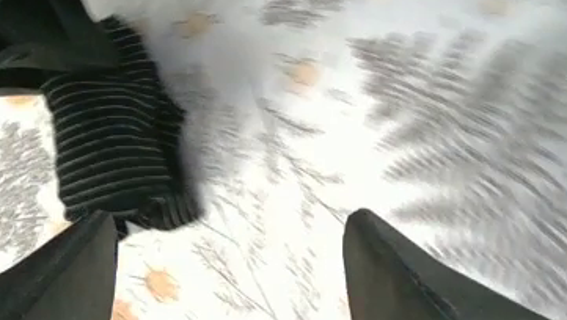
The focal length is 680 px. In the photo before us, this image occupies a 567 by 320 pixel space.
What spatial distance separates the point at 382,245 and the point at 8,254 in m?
0.334

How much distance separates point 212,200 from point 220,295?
4.9 centimetres

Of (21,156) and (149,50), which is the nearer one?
(149,50)

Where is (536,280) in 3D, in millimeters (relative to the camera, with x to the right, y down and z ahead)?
(108, 51, 300)

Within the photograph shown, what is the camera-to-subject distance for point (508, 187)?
0.988 feet

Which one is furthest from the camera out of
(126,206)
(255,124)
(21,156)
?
(21,156)

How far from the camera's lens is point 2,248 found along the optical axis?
39.7 centimetres

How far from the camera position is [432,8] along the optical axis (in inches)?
12.03

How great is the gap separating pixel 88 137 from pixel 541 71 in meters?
0.203

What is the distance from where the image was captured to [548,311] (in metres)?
0.299

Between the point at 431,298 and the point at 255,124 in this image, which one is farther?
the point at 255,124

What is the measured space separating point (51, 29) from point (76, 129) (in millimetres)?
53

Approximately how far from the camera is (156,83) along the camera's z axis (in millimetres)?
347

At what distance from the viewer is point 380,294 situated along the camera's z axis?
0.113 metres

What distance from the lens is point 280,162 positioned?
13.16 inches

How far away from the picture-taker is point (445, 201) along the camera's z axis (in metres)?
0.310

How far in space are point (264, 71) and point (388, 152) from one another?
0.072 meters

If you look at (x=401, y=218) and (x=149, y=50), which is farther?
(x=149, y=50)

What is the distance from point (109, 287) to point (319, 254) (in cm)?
19.8

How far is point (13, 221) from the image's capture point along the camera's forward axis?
39.2 centimetres

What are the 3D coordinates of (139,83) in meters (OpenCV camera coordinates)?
(-0.073, -0.038, 0.336)

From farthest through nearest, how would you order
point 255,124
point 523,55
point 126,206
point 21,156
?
1. point 21,156
2. point 255,124
3. point 126,206
4. point 523,55

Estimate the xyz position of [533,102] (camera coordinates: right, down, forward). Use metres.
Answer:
(0.105, -0.024, 0.295)
